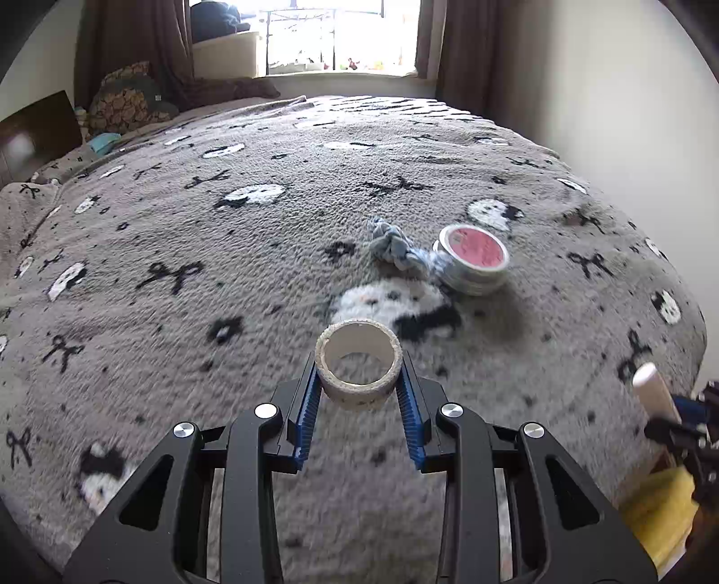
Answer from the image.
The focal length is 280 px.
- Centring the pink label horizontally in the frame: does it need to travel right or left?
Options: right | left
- left
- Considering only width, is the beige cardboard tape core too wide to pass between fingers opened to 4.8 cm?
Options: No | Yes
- No
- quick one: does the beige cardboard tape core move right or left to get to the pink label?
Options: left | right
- right
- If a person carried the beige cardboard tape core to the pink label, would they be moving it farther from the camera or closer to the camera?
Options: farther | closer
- farther
